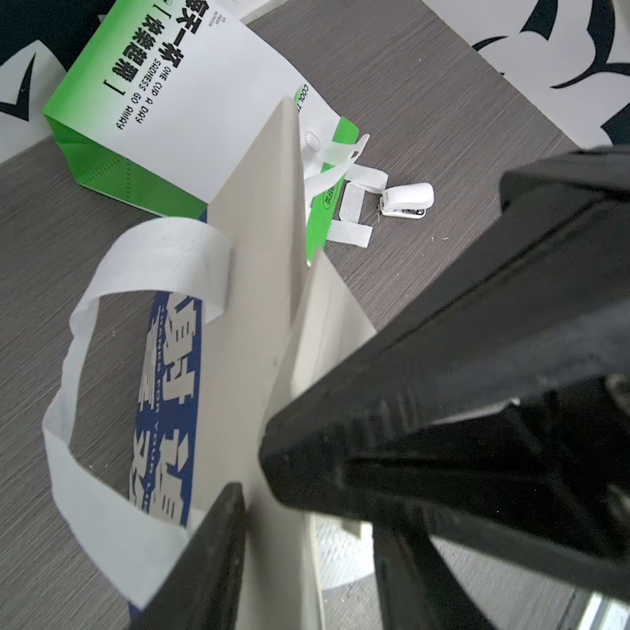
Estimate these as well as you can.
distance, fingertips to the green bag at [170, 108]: 0.338 m.
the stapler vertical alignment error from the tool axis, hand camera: 0.001 m up.
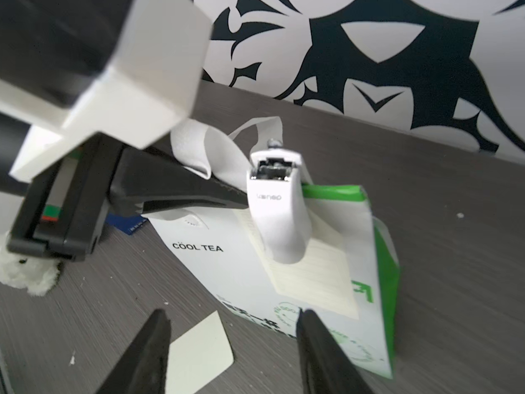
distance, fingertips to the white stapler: 0.041 m.
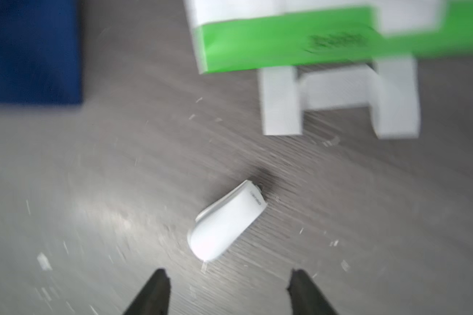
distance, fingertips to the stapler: 0.068 m.
